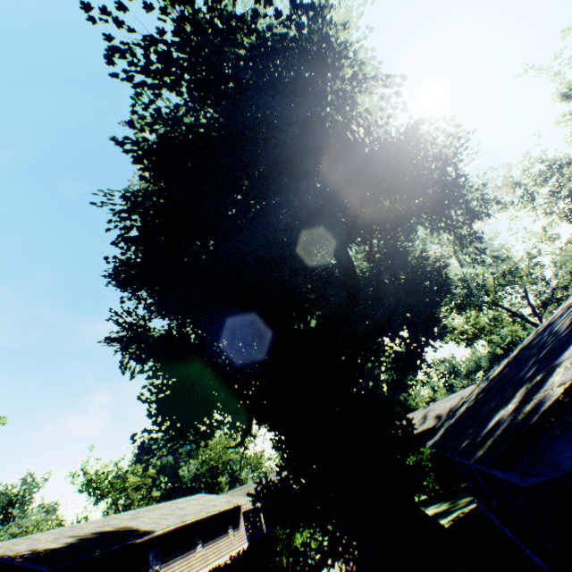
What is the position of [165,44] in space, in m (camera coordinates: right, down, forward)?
(-4.22, -8.48, 10.03)

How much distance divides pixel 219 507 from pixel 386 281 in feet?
84.1

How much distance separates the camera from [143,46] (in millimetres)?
9875

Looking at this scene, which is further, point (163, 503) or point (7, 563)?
point (163, 503)

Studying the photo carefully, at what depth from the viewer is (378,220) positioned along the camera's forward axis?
13.7 meters

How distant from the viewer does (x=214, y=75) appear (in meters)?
11.0

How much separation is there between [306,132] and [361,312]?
45.6 ft

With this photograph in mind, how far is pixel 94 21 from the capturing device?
9.07 m

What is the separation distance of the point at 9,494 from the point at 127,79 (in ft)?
347

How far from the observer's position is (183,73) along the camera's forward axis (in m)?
10.6

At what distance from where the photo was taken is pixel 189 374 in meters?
15.4

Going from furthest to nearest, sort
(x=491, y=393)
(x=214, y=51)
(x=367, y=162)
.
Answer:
(x=367, y=162)
(x=214, y=51)
(x=491, y=393)

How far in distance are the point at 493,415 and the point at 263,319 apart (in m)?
12.2

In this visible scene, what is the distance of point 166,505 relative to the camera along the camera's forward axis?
27281mm

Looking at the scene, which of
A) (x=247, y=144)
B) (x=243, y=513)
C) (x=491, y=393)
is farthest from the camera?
(x=243, y=513)

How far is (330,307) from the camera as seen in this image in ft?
52.7

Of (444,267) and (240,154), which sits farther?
(444,267)

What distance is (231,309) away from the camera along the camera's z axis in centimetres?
2036

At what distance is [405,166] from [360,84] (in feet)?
21.8

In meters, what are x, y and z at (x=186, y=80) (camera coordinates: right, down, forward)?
(-3.53, -7.26, 10.12)

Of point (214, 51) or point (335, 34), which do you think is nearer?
point (335, 34)

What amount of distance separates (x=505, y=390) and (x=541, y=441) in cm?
240

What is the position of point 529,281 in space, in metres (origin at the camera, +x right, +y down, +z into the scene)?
(27.24, -0.55, 31.98)
